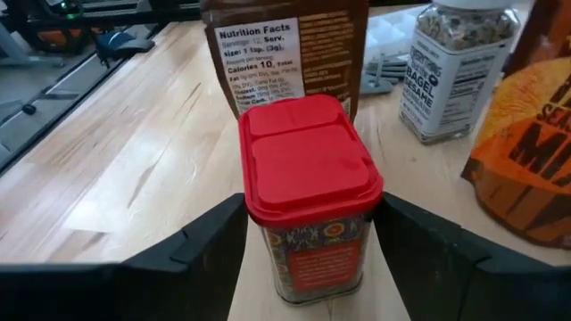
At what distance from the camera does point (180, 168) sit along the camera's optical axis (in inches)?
9.06

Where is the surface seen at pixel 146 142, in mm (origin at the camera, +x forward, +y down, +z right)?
(259, -15, -124)

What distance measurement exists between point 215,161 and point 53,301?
0.197m

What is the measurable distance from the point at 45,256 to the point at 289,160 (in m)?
0.192

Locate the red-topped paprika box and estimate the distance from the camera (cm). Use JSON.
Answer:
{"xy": [307, 193], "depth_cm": 8.8}

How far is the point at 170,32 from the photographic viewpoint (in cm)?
44.5

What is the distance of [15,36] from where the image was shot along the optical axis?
2.525 metres

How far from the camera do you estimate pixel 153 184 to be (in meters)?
0.221

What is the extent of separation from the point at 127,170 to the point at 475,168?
25.1 cm

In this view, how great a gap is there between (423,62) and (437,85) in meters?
0.019

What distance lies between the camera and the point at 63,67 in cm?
233.7

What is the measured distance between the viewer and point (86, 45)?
2613mm

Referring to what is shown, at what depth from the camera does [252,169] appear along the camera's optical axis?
0.103 metres

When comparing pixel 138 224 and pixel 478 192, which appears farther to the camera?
pixel 138 224

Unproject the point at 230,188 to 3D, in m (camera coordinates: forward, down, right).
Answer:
(0.208, 0.021, -0.039)

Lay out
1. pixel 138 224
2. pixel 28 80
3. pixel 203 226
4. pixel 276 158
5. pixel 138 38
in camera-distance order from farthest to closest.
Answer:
pixel 28 80 → pixel 138 38 → pixel 138 224 → pixel 276 158 → pixel 203 226

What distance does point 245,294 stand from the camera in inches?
6.07

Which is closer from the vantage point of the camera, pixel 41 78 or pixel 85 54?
pixel 41 78
